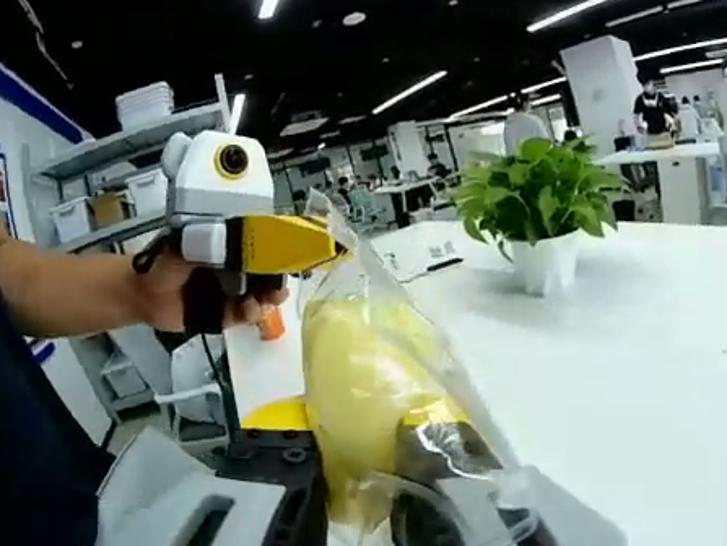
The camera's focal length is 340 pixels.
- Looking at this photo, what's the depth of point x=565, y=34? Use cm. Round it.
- about 360 centimetres
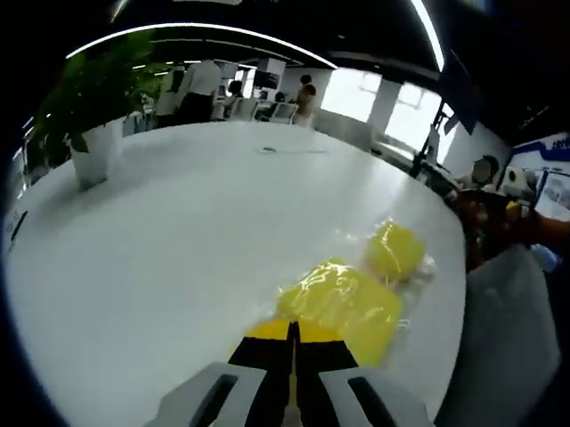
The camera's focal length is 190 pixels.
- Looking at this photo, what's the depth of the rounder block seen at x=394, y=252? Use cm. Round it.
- about 20 centimetres
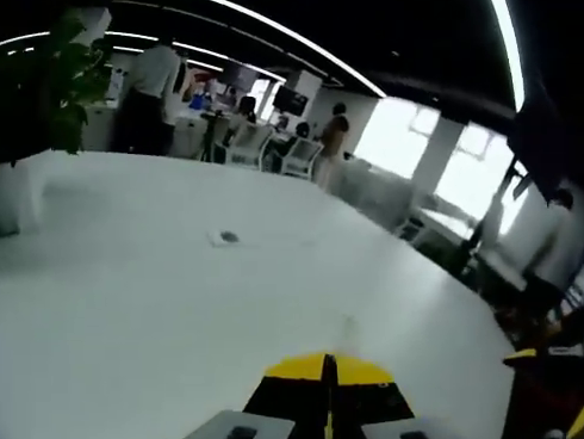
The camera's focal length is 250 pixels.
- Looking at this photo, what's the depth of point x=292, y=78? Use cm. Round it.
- about 567 centimetres
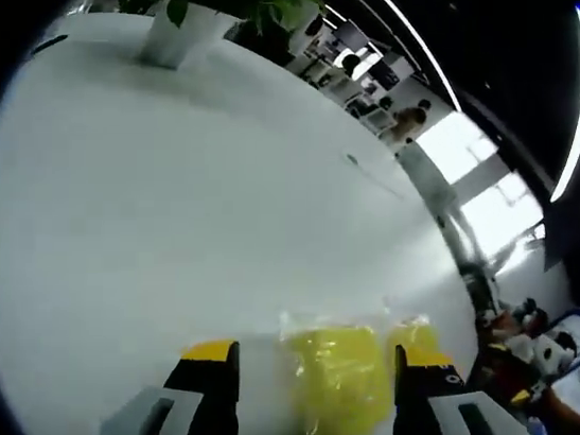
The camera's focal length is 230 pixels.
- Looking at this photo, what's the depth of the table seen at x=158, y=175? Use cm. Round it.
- about 17 centimetres
